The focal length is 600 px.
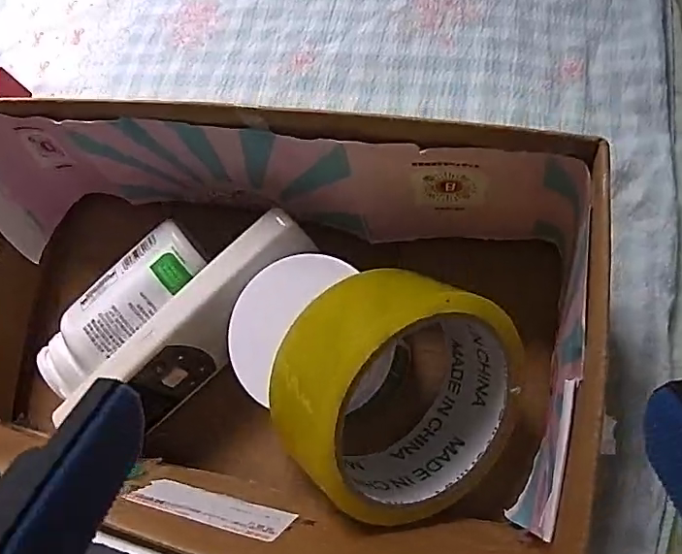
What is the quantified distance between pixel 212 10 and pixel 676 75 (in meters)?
0.304

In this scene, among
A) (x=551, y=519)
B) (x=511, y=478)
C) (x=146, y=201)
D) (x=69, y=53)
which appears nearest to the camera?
(x=551, y=519)

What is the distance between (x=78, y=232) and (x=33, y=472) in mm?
286

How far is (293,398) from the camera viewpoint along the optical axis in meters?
0.208

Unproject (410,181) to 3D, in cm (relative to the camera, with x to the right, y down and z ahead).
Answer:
(2.8, -3.9, 24.0)

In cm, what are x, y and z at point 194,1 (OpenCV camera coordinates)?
(-10.7, -19.2, 38.1)

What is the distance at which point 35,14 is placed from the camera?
42.4 cm

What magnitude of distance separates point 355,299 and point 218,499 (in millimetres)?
105

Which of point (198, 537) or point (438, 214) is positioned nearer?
point (198, 537)

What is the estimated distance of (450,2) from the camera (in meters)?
0.335

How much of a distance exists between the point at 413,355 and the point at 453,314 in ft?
0.260

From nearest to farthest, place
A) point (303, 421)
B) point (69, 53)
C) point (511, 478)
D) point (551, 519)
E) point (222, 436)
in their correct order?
point (551, 519) → point (303, 421) → point (511, 478) → point (222, 436) → point (69, 53)

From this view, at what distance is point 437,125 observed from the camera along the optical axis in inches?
8.09

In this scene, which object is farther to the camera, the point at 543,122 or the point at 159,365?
the point at 543,122

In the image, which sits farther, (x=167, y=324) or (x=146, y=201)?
(x=146, y=201)

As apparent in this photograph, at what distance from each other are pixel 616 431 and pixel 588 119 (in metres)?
0.165

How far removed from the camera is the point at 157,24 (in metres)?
0.383

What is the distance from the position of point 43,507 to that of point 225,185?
22.9 cm

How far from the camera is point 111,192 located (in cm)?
33.2

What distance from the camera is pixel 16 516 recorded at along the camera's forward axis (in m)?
0.072

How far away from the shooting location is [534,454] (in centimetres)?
24.9

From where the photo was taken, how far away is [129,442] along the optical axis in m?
0.104

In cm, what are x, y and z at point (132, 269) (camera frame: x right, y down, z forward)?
(-10.2, -0.2, 27.9)
